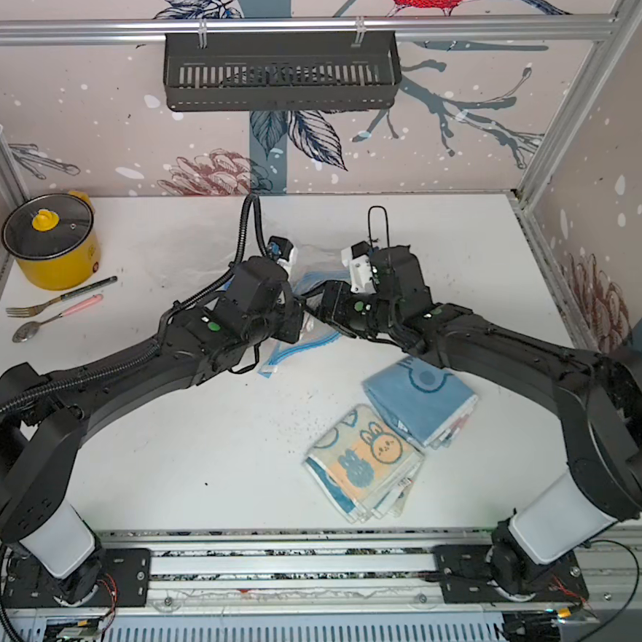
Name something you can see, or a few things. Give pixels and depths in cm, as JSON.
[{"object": "bunny print folded towel", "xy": [356, 441], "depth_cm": 85.0}, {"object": "glass lid yellow knob", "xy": [50, 225], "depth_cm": 100.4}, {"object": "green handled fork", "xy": [14, 312], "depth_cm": 102.9}, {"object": "black hanging wire basket", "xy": [200, 76], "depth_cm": 94.8}, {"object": "yellow electric pot", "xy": [52, 239], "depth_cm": 100.0}, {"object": "pink handled spoon", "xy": [29, 329], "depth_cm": 101.5}]
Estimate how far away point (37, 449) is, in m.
0.44
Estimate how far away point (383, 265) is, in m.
0.72
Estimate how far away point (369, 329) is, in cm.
78.6
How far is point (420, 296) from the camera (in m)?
0.72
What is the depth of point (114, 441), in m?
0.87
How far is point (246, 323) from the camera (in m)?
0.65
